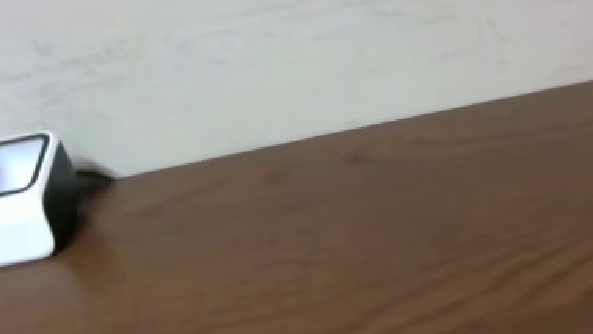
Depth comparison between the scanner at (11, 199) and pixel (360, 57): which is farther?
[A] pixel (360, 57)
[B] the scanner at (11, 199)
A
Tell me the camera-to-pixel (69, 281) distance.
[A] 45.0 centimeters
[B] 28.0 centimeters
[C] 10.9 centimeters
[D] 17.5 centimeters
A
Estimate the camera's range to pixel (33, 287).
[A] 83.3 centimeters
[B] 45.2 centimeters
B
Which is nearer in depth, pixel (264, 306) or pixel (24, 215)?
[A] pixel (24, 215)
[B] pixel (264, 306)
B
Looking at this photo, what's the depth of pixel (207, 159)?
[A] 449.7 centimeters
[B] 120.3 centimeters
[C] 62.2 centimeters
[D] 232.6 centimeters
C
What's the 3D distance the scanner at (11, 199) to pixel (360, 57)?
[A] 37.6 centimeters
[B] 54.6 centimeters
A
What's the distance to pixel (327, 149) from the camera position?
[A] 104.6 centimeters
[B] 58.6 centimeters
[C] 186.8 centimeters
B
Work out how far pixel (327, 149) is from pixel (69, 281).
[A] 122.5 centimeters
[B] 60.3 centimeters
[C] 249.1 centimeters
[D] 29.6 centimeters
D
